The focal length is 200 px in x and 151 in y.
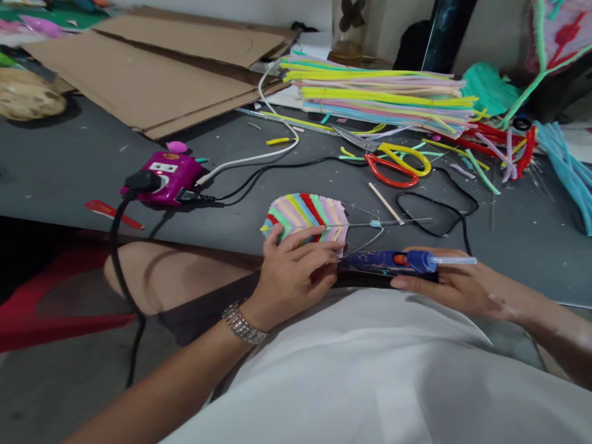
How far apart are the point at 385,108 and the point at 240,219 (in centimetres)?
34.6

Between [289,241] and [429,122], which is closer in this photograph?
[289,241]

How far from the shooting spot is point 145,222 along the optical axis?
0.336m

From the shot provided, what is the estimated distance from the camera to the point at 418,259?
161mm

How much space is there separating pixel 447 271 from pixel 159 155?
42.1 cm

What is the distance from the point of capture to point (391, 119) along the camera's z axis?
0.337 metres

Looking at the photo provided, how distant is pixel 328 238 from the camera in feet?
0.927

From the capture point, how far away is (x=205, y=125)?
0.406m

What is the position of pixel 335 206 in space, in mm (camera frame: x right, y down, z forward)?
(61, -31, 300)

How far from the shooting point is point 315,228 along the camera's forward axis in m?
0.273

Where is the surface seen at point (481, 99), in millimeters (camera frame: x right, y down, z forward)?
(357, -317, 317)

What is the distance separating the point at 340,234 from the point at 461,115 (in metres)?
0.346

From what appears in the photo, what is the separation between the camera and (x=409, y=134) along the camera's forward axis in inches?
13.46

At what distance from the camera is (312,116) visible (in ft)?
1.280

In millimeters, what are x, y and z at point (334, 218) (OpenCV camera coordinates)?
(58, -7, 293)

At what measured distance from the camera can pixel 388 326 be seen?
202 mm

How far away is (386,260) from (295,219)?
15.5cm

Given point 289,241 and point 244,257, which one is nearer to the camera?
point 289,241

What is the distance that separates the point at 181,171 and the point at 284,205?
0.155 meters

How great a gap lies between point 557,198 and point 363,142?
369 millimetres
